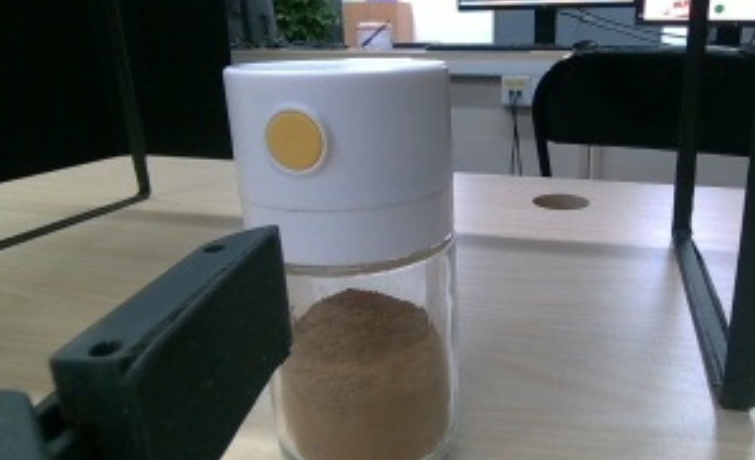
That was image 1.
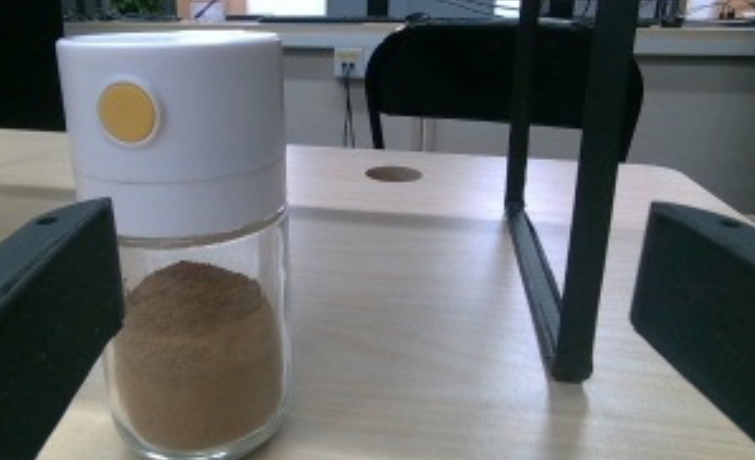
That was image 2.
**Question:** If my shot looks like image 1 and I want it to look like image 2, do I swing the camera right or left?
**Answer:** Right

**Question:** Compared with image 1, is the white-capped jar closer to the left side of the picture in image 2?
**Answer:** Yes

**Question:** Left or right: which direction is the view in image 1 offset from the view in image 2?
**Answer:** Left

